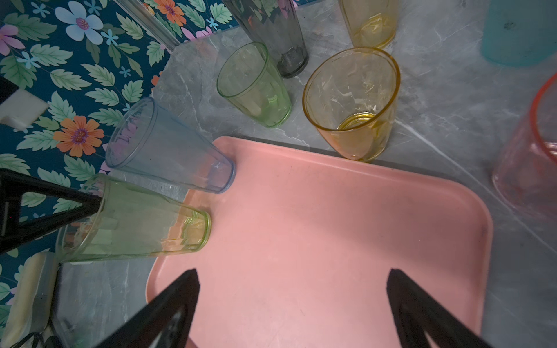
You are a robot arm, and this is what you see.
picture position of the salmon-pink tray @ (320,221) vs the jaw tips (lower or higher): Higher.
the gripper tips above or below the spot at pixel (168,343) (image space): Above.
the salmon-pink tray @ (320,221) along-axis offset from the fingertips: 12cm.
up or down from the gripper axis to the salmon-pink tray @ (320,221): Down.
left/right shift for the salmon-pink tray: Right 4cm.
